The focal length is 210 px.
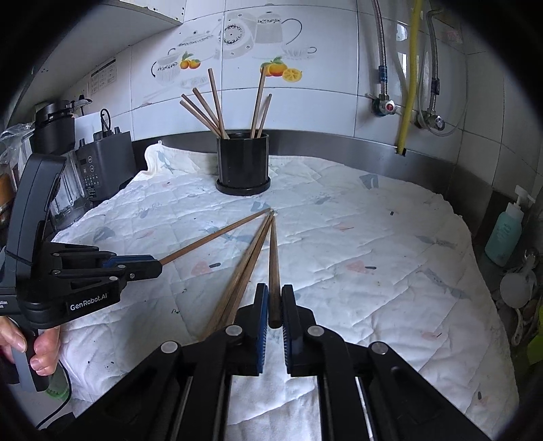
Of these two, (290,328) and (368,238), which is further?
(368,238)

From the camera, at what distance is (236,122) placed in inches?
18.26

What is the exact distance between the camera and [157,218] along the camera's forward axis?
12.26 inches

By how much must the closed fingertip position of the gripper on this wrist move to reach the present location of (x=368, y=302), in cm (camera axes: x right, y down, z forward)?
(9.3, 3.0, 5.3)

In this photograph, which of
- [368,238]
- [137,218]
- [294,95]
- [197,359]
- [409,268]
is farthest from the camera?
[294,95]

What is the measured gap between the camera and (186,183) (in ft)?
1.476

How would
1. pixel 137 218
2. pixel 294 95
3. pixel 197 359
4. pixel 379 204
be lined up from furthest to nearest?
pixel 294 95 → pixel 379 204 → pixel 137 218 → pixel 197 359

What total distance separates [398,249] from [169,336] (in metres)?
0.293

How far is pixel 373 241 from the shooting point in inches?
10.62

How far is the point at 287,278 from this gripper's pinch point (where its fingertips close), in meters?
0.085

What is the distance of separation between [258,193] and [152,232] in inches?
8.34

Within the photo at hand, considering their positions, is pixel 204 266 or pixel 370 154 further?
pixel 370 154

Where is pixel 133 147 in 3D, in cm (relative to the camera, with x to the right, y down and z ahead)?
(-42.7, -26.7, 49.5)

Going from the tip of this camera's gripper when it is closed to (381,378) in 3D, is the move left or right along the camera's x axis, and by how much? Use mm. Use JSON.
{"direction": "right", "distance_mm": 34}

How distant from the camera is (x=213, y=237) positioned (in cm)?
27.2

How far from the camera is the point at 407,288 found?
0.193m

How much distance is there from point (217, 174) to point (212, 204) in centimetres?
17.3

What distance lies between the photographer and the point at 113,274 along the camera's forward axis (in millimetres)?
125

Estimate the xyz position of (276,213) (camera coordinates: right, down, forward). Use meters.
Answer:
(0.006, -0.033, 0.332)

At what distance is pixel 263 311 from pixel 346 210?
29.8 cm

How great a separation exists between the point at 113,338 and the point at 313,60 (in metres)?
0.590

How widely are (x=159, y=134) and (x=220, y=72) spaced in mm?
257

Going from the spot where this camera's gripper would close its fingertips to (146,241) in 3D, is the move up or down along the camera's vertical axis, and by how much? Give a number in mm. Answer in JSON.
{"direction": "up", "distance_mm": 27}

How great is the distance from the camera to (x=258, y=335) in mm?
76

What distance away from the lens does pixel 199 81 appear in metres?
0.407

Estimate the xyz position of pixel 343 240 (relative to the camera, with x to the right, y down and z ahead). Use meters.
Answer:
(0.096, 0.008, 0.271)

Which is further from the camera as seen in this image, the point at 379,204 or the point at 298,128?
the point at 298,128
